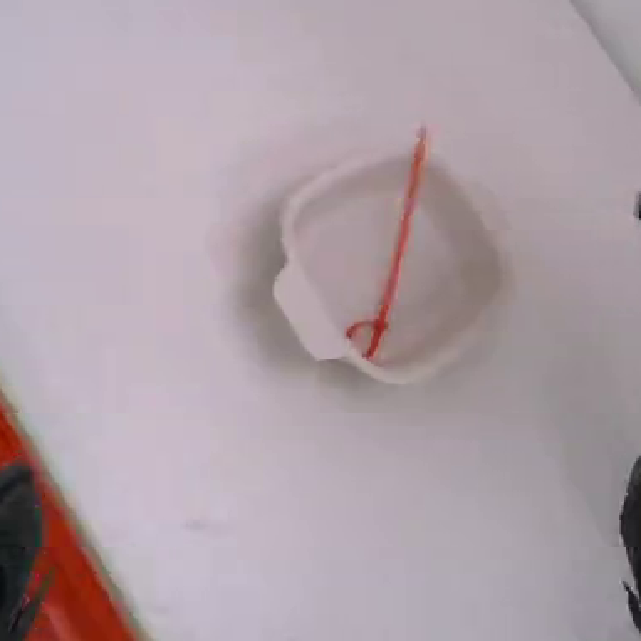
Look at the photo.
The separation between the fingertips and the pale shallow container at column 341, row 222 measures 39 cm.
